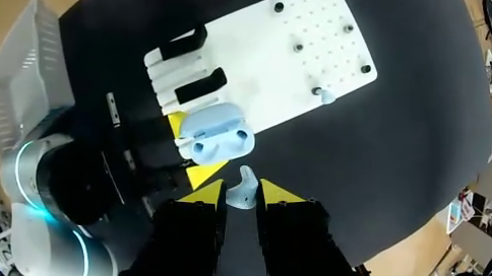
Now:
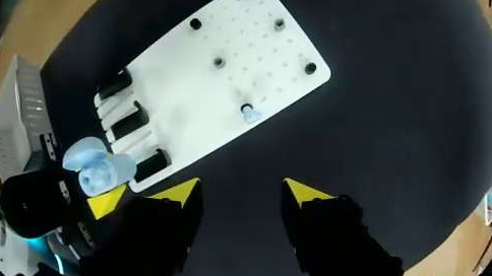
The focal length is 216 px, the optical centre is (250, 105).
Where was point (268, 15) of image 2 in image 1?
[339, 17]
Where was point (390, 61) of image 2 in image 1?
[415, 75]
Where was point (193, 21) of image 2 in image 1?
[278, 4]
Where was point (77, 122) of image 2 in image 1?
[113, 80]
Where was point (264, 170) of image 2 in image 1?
[319, 144]
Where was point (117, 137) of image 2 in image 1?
[182, 101]
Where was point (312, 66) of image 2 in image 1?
[368, 67]
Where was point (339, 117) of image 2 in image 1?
[377, 109]
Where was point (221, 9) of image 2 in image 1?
[301, 0]
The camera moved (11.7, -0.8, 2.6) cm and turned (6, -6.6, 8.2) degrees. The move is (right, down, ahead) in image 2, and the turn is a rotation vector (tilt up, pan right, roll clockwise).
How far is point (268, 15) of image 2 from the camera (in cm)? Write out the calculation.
Match in image 1: (339, 17)
Lens distortion: too large to triangulate
Depth ≈ 23.6 cm
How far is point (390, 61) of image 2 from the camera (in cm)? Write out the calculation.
Match in image 1: (415, 75)
Lens distortion: too large to triangulate
Depth ≈ 21.6 cm
